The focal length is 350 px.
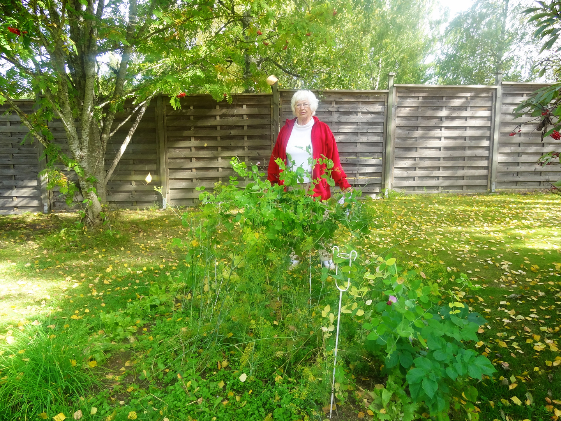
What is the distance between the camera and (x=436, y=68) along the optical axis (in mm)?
24438

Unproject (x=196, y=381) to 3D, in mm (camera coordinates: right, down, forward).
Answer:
(-453, 915, 1879)

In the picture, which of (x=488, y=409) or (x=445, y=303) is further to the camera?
(x=445, y=303)

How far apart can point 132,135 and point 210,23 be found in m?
2.64

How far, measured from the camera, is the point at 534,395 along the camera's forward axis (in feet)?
6.18

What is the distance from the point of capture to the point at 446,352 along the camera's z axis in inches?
58.2

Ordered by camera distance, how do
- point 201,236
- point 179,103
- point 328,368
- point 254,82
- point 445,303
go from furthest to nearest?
point 254,82 → point 179,103 → point 445,303 → point 201,236 → point 328,368

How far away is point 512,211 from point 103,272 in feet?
20.6

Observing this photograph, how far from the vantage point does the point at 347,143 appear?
23.3 ft

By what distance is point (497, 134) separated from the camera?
293 inches

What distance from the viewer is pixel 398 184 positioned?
24.3 ft

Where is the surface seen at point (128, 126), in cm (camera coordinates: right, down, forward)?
(-282, -156, 651)

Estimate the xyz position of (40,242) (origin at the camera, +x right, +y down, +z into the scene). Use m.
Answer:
(-3.07, 0.41, 4.47)

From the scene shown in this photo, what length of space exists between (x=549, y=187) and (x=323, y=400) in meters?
8.48

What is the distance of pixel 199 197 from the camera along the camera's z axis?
2055 millimetres

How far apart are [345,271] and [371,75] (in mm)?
24766

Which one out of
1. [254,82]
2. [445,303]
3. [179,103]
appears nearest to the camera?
[445,303]

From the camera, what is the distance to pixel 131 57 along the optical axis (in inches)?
185

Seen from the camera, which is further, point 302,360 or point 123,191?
point 123,191

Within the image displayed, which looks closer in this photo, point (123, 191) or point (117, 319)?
point (117, 319)

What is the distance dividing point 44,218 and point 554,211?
28.7 feet

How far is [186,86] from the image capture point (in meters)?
4.86

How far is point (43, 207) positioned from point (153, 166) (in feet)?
6.97
